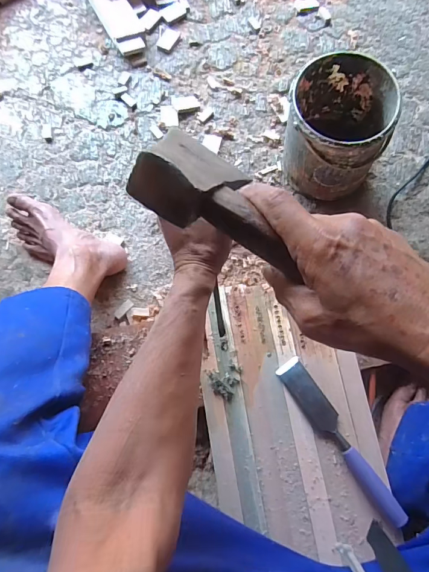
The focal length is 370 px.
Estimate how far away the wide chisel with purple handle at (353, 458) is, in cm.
49.4
